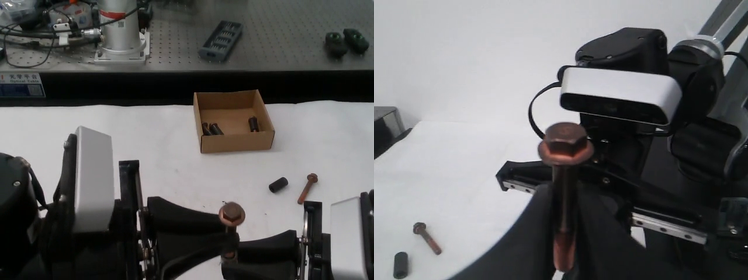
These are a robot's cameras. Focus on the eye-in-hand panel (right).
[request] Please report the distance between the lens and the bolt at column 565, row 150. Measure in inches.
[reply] 3.8 inches
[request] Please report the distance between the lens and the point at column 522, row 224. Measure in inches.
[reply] 3.3 inches
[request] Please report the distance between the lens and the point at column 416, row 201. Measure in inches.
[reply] 20.8 inches
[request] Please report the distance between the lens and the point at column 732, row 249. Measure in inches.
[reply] 15.3 inches
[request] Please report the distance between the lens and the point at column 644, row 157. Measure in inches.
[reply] 8.4 inches
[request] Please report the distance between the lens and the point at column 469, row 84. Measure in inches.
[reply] 29.9 inches
